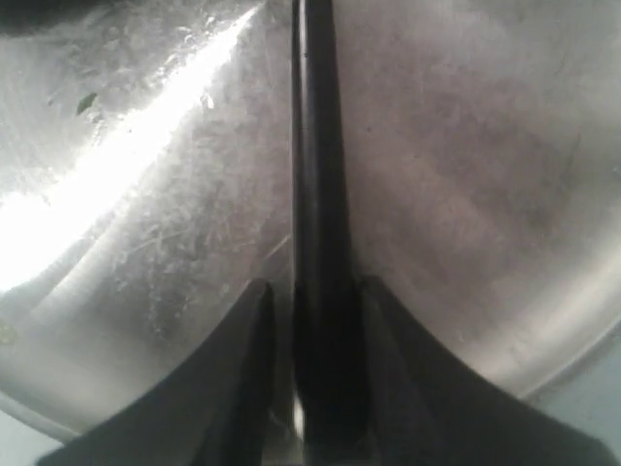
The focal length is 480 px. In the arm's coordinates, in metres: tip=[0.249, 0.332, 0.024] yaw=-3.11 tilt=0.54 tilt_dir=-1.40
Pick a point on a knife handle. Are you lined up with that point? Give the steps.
Knife handle: pixel (315, 194)
Going straight down, the gripper lands at: (315, 346)
Offset right in the picture ≈ -0.001 m
Offset up in the picture ≈ 0.039 m
Picture right, in the arm's axes = (cos(yaw), sin(yaw)) = (cos(-3.11), sin(-3.11)) = (-1.000, -0.032)
Picture up, in the arm's axes = (-sin(yaw), cos(yaw)) = (0.032, -1.000)
Move = offset right × picture right + offset up × picture up = -0.001 × (-1.000, -0.032) + 0.039 × (0.032, -1.000) = (0.002, -0.039) m
Goal = tip + move = (0.249, 0.332) + (0.002, -0.039) = (0.251, 0.293) m
Distance to move = √(0.002² + (-0.039)²) = 0.039 m
Lined up (within 0.02 m)? 0.039 ≥ 0.02, so no
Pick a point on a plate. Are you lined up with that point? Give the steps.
Plate: pixel (466, 194)
Going straight down, the gripper lands at: (315, 346)
Offset right in the picture ≈ 0.038 m
Offset up in the picture ≈ 0.040 m
Picture right, in the arm's axes = (cos(yaw), sin(yaw)) = (cos(-3.11), sin(-3.11)) = (-1.000, -0.032)
Picture up, in the arm's axes = (-sin(yaw), cos(yaw)) = (0.032, -1.000)
Move = offset right × picture right + offset up × picture up = 0.038 × (-1.000, -0.032) + 0.040 × (0.032, -1.000) = (-0.037, -0.041) m
Goal = tip + move = (0.249, 0.332) + (-0.037, -0.041) = (0.212, 0.291) m
Distance to move = √((-0.037)² + (-0.041)²) = 0.055 m
Lined up (within 0.02 m)? 0.055 ≥ 0.02, so no
